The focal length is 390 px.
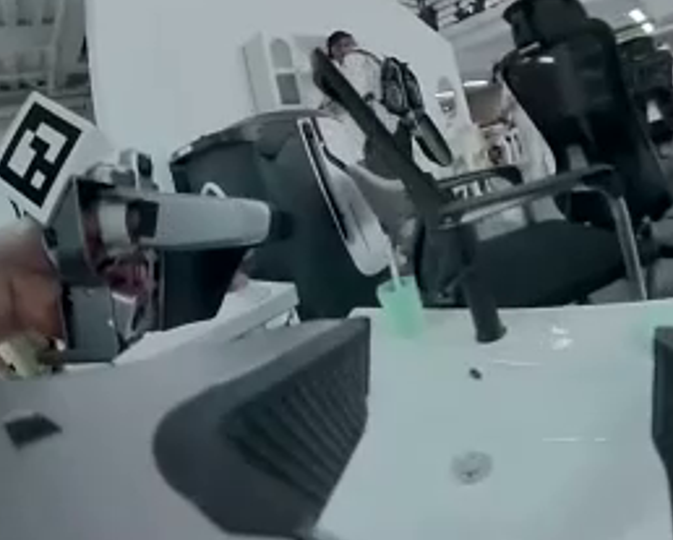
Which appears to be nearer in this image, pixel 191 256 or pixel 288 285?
pixel 191 256

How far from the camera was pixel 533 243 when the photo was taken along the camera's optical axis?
93.7cm

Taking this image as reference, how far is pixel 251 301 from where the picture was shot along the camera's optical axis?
1.169 metres

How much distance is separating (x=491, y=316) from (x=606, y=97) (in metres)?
0.781

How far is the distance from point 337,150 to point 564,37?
1.136 m

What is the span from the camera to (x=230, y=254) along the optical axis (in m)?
0.302

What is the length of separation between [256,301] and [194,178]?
869 millimetres

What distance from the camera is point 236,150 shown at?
1578mm

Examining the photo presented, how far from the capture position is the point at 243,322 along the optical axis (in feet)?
3.609

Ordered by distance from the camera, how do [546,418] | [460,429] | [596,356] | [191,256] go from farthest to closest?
1. [460,429]
2. [546,418]
3. [596,356]
4. [191,256]

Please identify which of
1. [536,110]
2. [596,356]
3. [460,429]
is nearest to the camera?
[596,356]

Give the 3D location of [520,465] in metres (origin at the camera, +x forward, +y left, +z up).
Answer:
(0.479, -0.208, -0.265)

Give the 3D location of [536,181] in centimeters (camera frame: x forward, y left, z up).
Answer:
(59.8, -33.0, 13.8)

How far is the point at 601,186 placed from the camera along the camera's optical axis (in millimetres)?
590

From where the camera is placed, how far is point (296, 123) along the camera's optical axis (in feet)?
5.382

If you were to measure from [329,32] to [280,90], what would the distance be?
0.946 m

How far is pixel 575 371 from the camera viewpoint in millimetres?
428

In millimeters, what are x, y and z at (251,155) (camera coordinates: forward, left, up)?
(1564, 341, 421)

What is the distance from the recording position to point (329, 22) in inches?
127.03

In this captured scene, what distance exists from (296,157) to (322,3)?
7.926 feet

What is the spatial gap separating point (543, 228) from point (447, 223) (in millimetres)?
565

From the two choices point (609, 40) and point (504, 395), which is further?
point (609, 40)

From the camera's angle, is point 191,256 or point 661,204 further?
point 661,204
